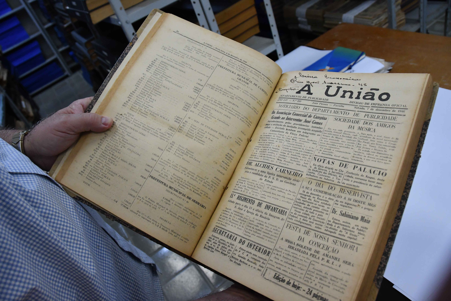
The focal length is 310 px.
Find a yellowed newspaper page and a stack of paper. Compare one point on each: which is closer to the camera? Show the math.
Yellowed newspaper page: pixel (172, 130), depth ≈ 49.2 cm
Stack of paper: pixel (316, 55), depth ≈ 79.1 cm
Comparison: 49.2 < 79.1
Closer to the camera: yellowed newspaper page
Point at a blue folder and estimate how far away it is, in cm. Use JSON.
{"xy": [337, 60], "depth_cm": 71.6}
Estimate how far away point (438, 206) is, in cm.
46.7
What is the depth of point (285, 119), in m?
0.495
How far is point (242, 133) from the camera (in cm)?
50.4
